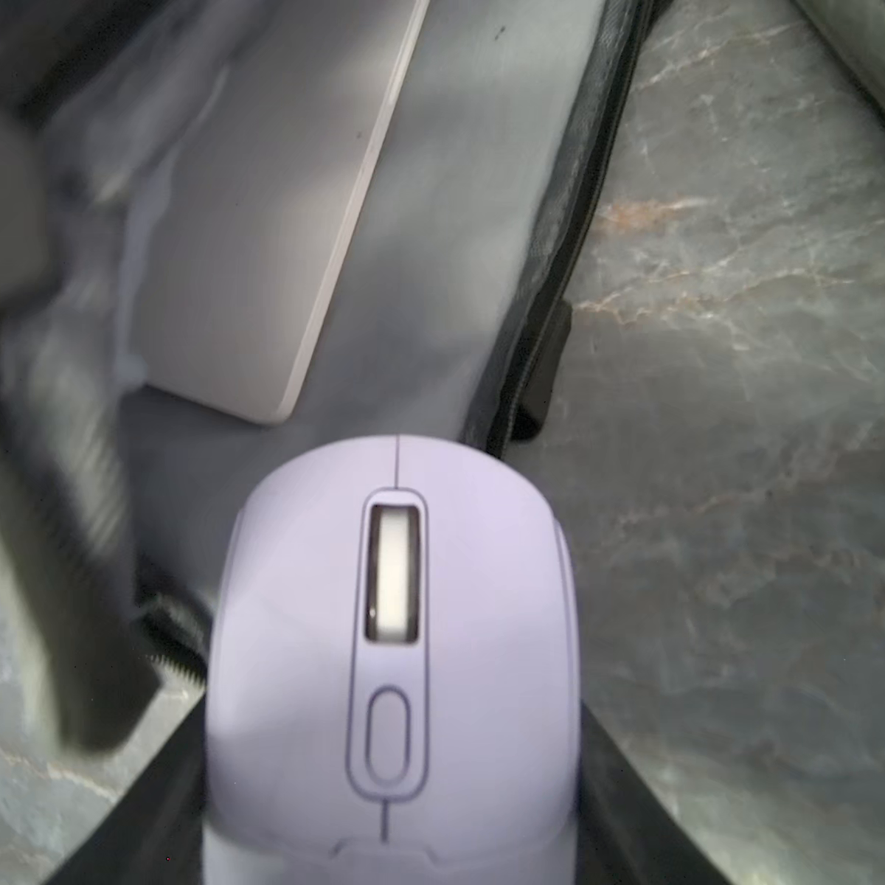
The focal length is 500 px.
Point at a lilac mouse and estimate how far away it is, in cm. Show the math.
Location: (393, 652)
Opposite edges: (208, 660), (578, 660)
Size in pixels = 578 − 208 = 370 px
True size ≈ 5.3 cm
Depth = focal length × true size / size in pixels = 500 × 5.3 / 370 = 7.2 cm
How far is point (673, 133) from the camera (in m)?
0.17
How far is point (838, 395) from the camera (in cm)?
14.3
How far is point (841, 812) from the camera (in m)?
0.13
